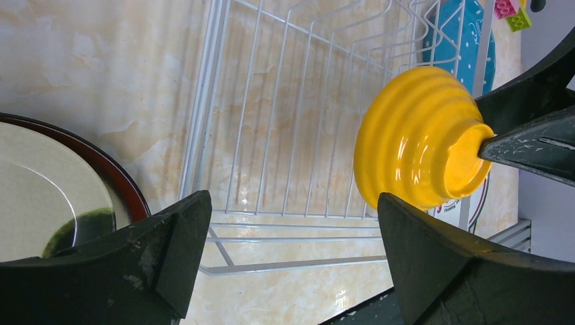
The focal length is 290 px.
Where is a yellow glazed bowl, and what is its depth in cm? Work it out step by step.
Location: (424, 131)
Endpoints: (358, 134), (483, 141)
Apparent span = sqrt((483 - 358)^2 + (141 - 134)^2) = 125 px
Physical span: about 8.7 cm
Depth = focal length * physical span / apparent span = 290 * 8.7 / 125 = 20.2 cm
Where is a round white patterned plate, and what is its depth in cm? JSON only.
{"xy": [53, 189], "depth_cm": 20.6}
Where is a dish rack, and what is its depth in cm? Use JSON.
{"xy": [302, 57], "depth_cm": 33.2}
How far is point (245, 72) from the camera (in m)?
0.296
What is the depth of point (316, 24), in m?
0.341
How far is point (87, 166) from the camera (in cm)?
20.5
